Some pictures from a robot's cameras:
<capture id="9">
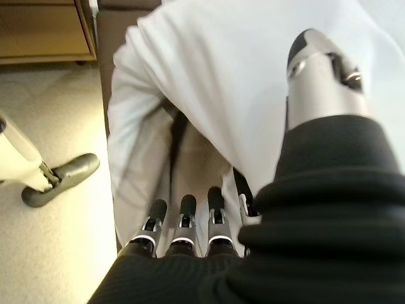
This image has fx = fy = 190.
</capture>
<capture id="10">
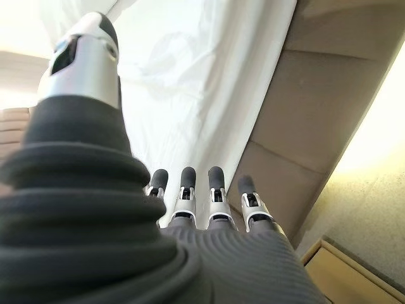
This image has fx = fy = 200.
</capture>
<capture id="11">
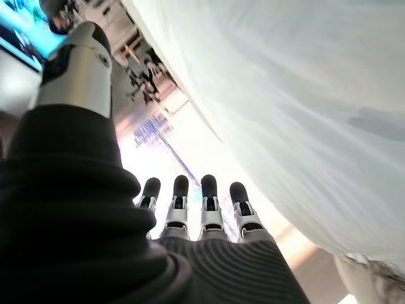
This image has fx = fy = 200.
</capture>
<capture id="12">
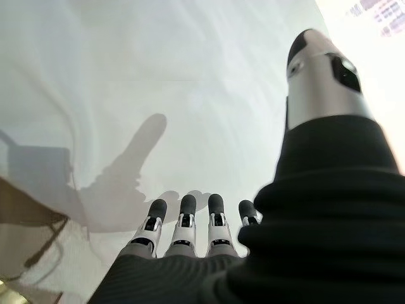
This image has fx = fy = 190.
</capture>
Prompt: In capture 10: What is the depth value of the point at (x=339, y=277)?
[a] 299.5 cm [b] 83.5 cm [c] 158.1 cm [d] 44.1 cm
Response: [d]

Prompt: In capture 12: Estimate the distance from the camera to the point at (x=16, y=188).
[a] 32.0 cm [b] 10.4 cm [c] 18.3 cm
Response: [c]

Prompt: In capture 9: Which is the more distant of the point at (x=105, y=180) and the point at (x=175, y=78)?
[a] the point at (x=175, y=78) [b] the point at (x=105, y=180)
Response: [b]

